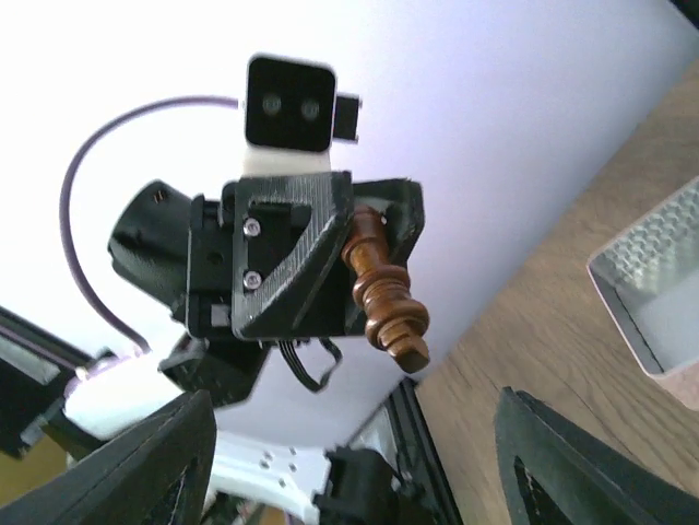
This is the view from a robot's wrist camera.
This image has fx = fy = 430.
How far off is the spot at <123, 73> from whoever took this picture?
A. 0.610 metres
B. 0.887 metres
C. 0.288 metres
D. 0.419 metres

A

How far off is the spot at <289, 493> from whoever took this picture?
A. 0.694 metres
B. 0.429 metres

B

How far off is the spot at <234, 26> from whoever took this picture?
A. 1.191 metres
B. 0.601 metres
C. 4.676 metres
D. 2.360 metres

B

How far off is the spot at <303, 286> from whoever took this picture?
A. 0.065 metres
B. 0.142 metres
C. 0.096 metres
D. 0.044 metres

B

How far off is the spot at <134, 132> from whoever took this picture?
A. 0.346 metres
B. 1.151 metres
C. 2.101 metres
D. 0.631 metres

D

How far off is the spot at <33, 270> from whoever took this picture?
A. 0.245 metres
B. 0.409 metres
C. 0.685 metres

C

